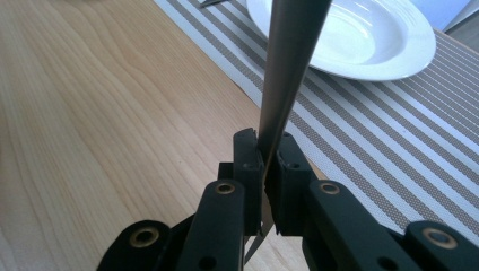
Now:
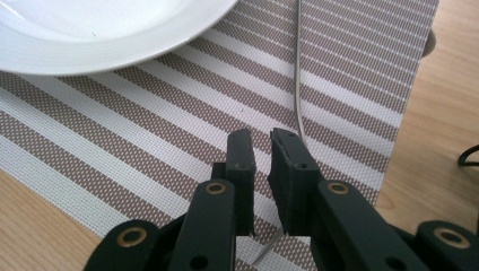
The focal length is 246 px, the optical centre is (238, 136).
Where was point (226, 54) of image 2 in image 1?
[396, 97]
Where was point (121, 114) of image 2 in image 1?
[331, 108]
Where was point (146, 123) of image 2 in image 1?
[346, 118]
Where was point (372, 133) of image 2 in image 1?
out of view
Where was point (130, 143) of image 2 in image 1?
[336, 126]
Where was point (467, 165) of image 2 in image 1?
out of view
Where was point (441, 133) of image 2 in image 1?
out of view
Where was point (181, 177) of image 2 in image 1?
[367, 156]
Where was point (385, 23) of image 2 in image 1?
out of view
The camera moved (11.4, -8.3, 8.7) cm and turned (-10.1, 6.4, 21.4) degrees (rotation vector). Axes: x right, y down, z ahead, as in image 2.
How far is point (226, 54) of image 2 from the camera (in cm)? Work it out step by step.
Match in image 1: (396, 97)
Lens distortion: small
Corrected for the turn = (396, 97) rotated by (10.1, -6.4, -21.4) degrees = (336, 4)
Parallax in x = 336 − 226 = 110 px
Pixels from centre = 336 − 238 = 98 px
Depth = (focal length × move right − pixels from centre × move ahead) ÷ parallax = (246 × 11.4 − 98 × 8.7) ÷ 110 = (2804.4 − 852.6) ÷ 110 = 1951.8 ÷ 110 = 17.7 cm
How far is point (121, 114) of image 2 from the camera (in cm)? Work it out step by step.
Match in image 1: (331, 108)
Lens distortion: small
Corrected for the turn = (331, 108) rotated by (10.1, -6.4, -21.4) degrees = (280, 37)
Parallax in x = 280 − 121 = 159 px
Pixels from centre = 280 − 238 = 42 px
Depth = (focal length × move right − pixels from centre × move ahead) ÷ parallax = (246 × 11.4 − 42 × 8.7) ÷ 159 = (2804.4 − 365.4) ÷ 159 = 2439 ÷ 159 = 15.3 cm
